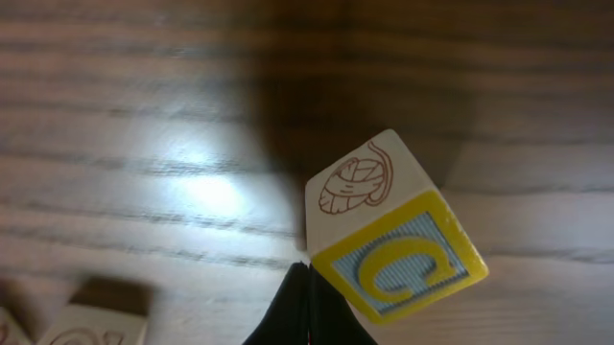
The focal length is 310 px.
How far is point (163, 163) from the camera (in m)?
0.09
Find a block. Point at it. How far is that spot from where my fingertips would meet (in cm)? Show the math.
Where the fingertips would meet: at (303, 285), depth ≈ 9.5 cm
Block: at (393, 253), depth ≈ 7.2 cm
Ahead = object depth − fingertip depth = 7.2 − 9.5 = -2.3 cm
Right of the fingertips ≈ 2.1 cm
Down from the fingertips ≈ -1.6 cm
Distance = √(ahead² + right² + down²) = √((-2.3)² + 2.1² + (-1.6)²) = 3.5 cm
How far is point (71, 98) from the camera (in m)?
0.08
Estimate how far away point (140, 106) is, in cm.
7.7
